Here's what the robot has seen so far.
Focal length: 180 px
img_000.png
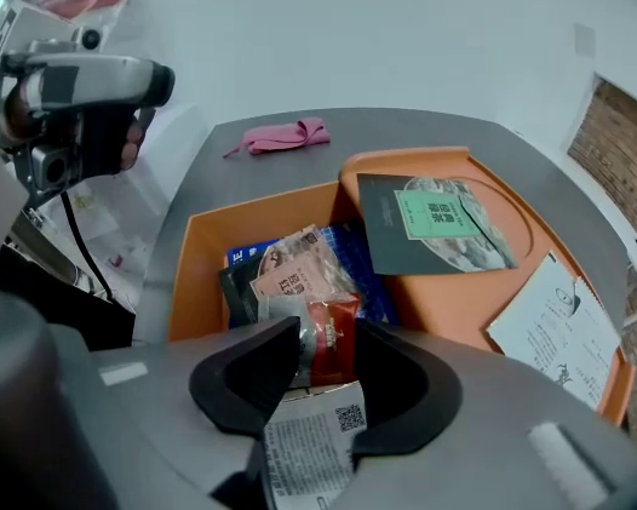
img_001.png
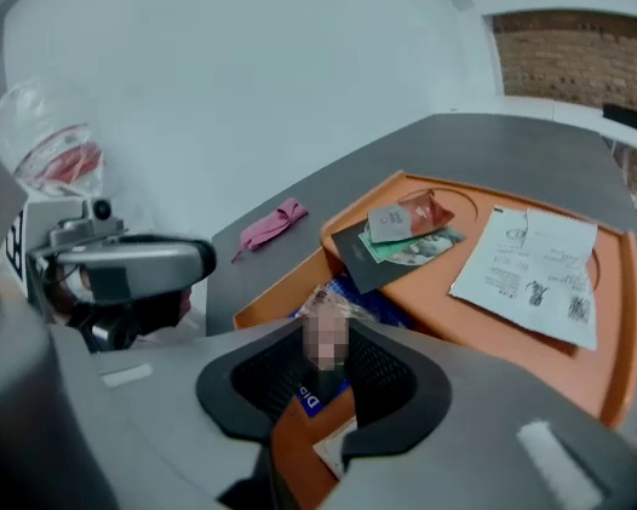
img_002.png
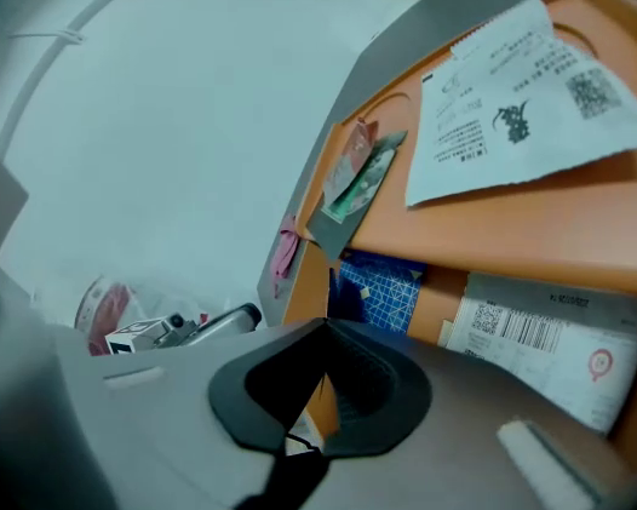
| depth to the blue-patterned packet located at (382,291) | 0.149 metres |
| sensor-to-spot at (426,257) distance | 0.064 metres |
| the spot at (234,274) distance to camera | 0.604 metres |
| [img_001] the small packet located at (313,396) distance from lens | 0.142 metres |
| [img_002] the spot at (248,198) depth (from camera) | 0.570 metres |
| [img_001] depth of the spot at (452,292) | 0.091 metres |
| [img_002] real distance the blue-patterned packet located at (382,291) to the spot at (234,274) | 0.570 metres |
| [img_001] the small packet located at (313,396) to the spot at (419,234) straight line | 0.161 metres |
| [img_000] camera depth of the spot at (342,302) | 0.123 metres |
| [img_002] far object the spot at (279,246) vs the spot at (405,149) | the spot at (279,246) |
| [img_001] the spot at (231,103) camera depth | 0.394 metres |
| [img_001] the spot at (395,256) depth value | 0.132 metres |
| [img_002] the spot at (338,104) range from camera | 0.524 metres |
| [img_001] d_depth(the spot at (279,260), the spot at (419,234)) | 0.190 metres |
